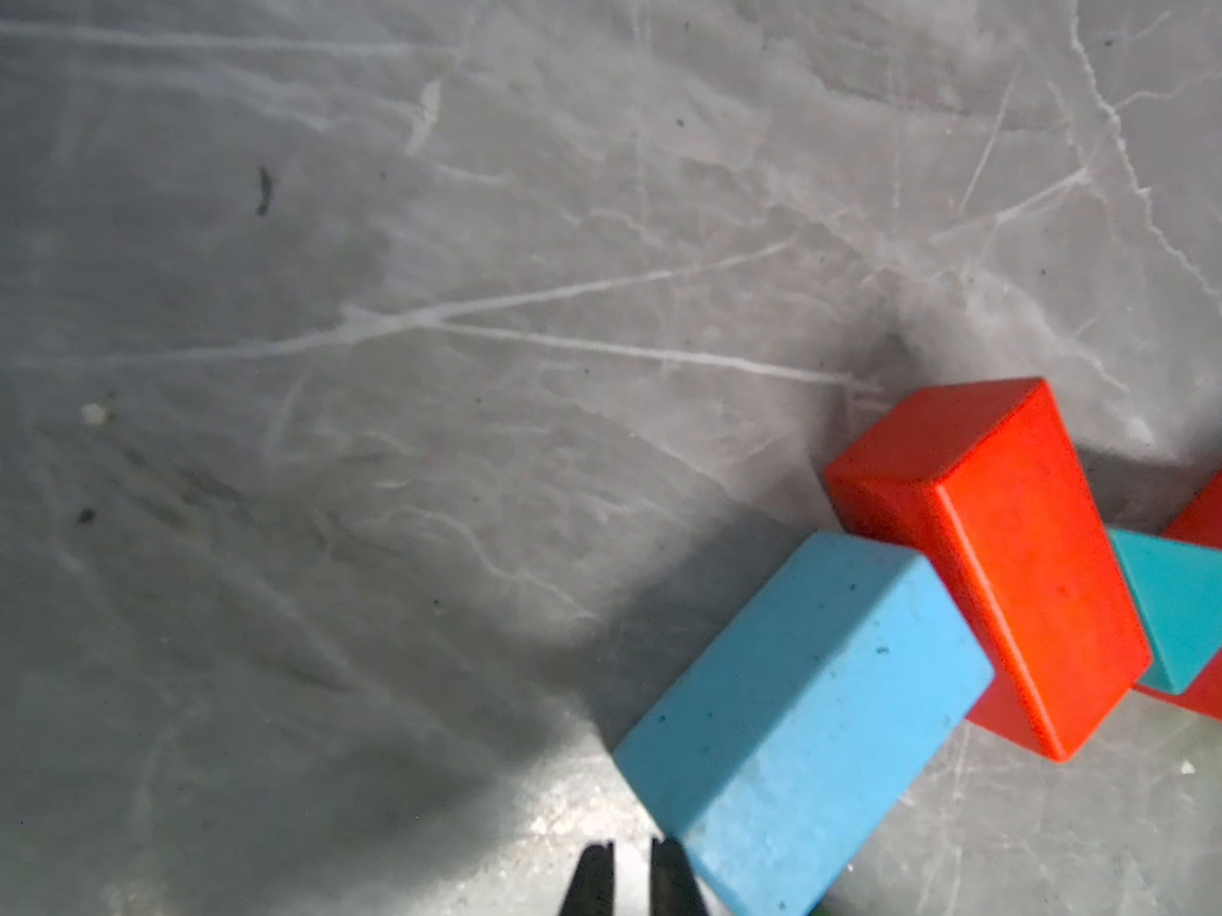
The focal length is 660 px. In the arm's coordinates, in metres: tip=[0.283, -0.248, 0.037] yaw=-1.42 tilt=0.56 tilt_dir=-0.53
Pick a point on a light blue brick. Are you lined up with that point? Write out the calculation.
Light blue brick: pixel (781, 747)
Where the gripper would land: (603, 792)
Gap right in the image: about 0.018 m
Gap up in the image: about 0.017 m
Image right, in the arm's axes = (cos(yaw), sin(yaw)) = (cos(-1.42), sin(-1.42)) = (0.150, -0.989)
Image up, in the arm's axes = (-sin(yaw), cos(yaw)) = (0.989, 0.150)
Move = gap right * image right + gap up * image up = 0.018 * (0.150, -0.989) + 0.017 * (0.989, 0.150) = (0.020, -0.015) m
New position = tip + move = (0.283, -0.248) + (0.020, -0.015) = (0.303, -0.263) m
Length of the move = sqrt(0.020^2 + (-0.015)^2) = 0.025 m
Lined up (within 0.02 m)? 0.025 >= 0.02, so no
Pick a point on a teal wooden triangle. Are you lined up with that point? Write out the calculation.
Teal wooden triangle: pixel (1196, 588)
Where the gripper would land: (603, 792)
Gap right in the image: about 0.110 m
Gap up in the image: about 0.034 m
Image right, in the arm's axes = (cos(yaw), sin(yaw)) = (cos(-1.42), sin(-1.42)) = (0.150, -0.989)
Image up, in the arm's axes = (-sin(yaw), cos(yaw)) = (0.989, 0.150)
Move = gap right * image right + gap up * image up = 0.110 * (0.150, -0.989) + 0.034 * (0.989, 0.150) = (0.050, -0.104) m
New position = tip + move = (0.283, -0.248) + (0.050, -0.104) = (0.333, -0.352) m
Length of the move = sqrt(0.050^2 + (-0.104)^2) = 0.115 m
Lined up (within 0.02 m)? 0.115 >= 0.02, so no
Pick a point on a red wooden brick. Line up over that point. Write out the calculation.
Red wooden brick: pixel (962, 483)
Where the gripper would land: (603, 792)
Gap right in the image: about 0.050 m
Gap up in the image: about 0.053 m
Image right, in the arm's axes = (cos(yaw), sin(yaw)) = (cos(-1.42), sin(-1.42)) = (0.150, -0.989)
Image up, in the arm's axes = (-sin(yaw), cos(yaw)) = (0.989, 0.150)
Move = gap right * image right + gap up * image up = 0.050 * (0.150, -0.989) + 0.053 * (0.989, 0.150) = (0.060, -0.042) m
New position = tip + move = (0.283, -0.248) + (0.060, -0.042) = (0.343, -0.290) m
Length of the move = sqrt(0.060^2 + (-0.042)^2) = 0.073 m
Lined up before moving (within 0.02 m)? 0.073 >= 0.02, so no
